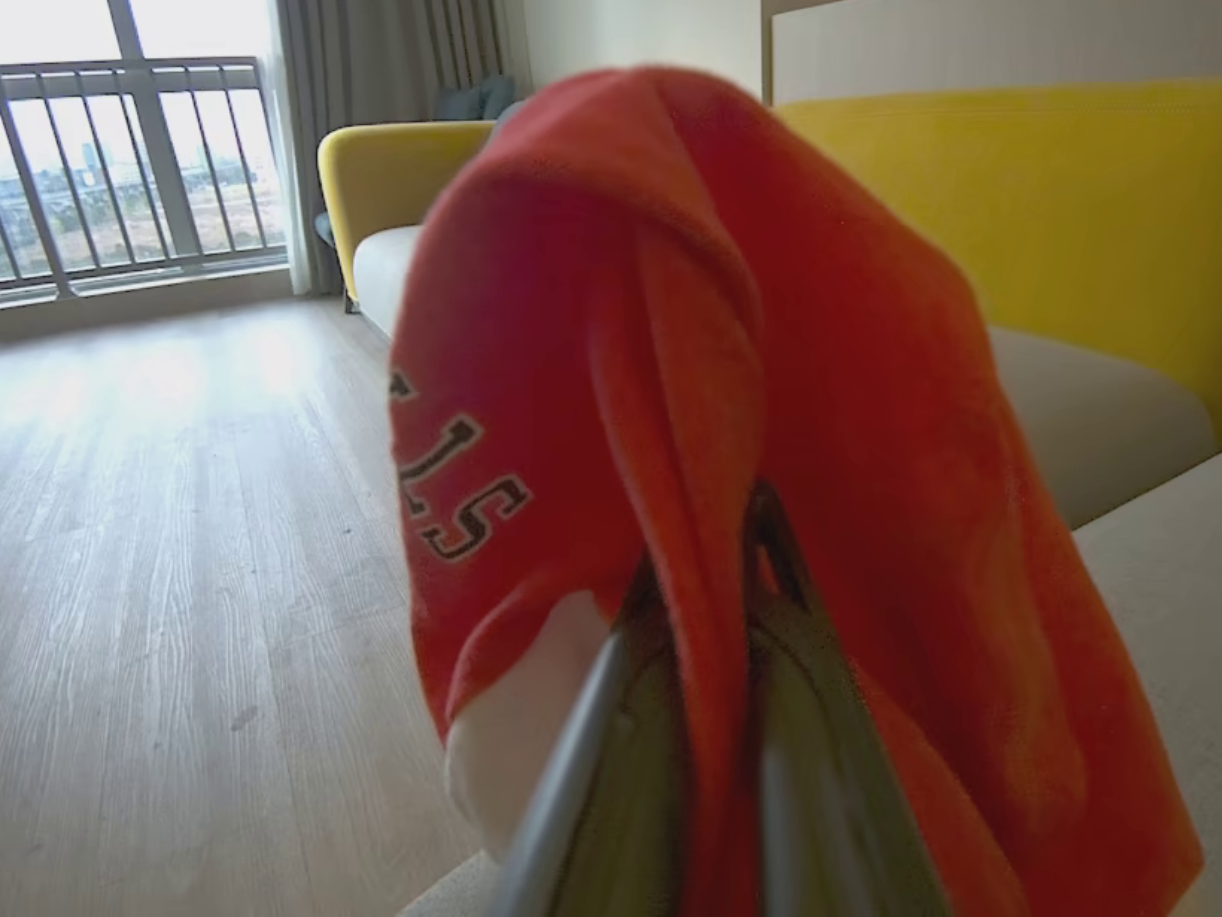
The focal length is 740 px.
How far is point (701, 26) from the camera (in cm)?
217.8
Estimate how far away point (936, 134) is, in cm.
116.9
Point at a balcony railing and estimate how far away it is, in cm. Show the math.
Location: (18, 181)
Edges: (18, 65), (32, 295)
Apparent size = √((32 − 18)² + (295 − 65)²) = 230 px
True size ≈ 91.1 cm
Depth = focal length × true size ÷ apparent size = 740 × 91.1 ÷ 230 = 293.1 cm
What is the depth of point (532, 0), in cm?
315.4
